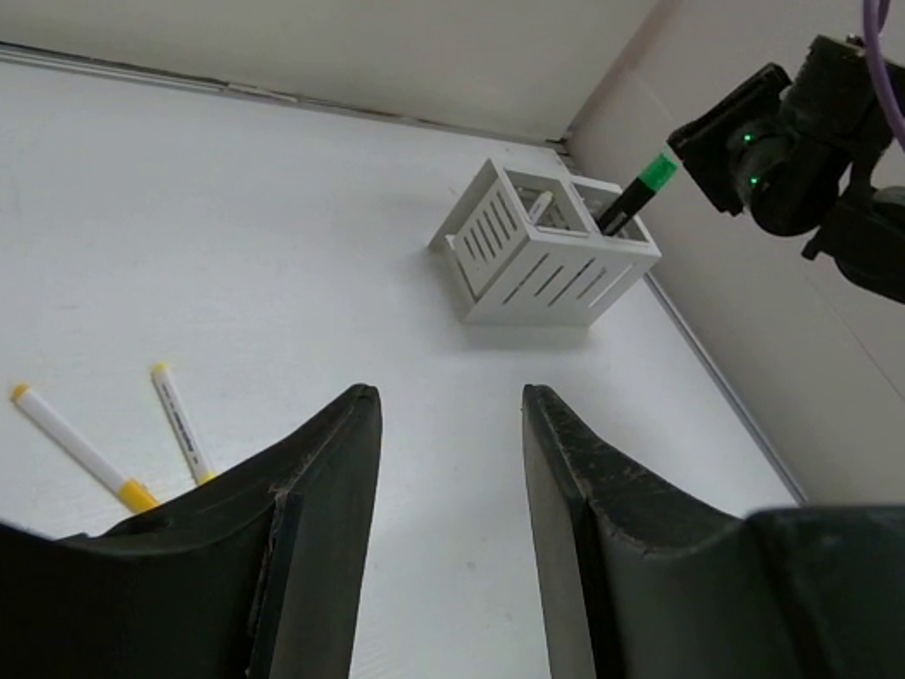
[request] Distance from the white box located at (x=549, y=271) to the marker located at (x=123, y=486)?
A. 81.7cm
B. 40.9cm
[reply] B.
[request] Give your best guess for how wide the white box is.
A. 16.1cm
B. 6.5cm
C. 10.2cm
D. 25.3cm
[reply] A.
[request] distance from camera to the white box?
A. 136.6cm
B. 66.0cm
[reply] B.
